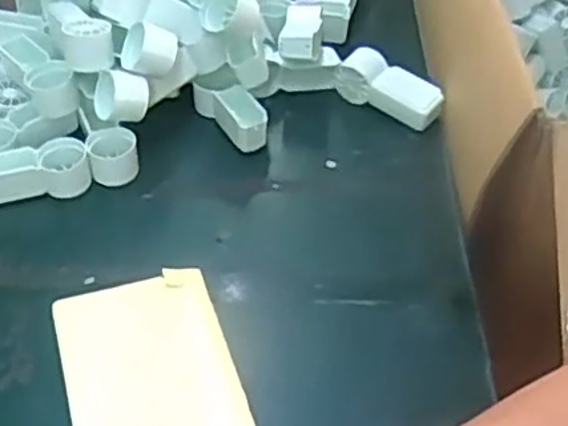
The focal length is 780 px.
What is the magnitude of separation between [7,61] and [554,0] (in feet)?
1.89

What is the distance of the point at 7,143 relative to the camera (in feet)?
2.03

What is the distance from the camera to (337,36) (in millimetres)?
747

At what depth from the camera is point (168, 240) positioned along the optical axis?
0.57 metres

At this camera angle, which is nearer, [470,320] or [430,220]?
[470,320]

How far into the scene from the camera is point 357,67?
2.196 ft

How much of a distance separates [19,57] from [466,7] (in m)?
0.36

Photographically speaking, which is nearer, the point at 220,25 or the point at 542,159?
the point at 542,159

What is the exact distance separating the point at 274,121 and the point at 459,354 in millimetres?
271

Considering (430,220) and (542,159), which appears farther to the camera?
(430,220)

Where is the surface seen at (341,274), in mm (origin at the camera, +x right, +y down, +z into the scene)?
(40, 45, 569)

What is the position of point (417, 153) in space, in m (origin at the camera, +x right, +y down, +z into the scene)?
(0.109, -0.049, 0.662)

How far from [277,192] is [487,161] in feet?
0.54

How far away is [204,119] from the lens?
26.38 inches

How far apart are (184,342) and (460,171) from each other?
28.5 cm

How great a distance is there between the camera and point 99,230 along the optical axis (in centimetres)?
58.3

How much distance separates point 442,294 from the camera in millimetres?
556

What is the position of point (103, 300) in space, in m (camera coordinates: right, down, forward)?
(-0.128, 0.061, 0.536)

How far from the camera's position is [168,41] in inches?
24.02

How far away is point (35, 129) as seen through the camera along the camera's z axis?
0.63 meters

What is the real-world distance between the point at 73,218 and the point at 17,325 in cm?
10.3
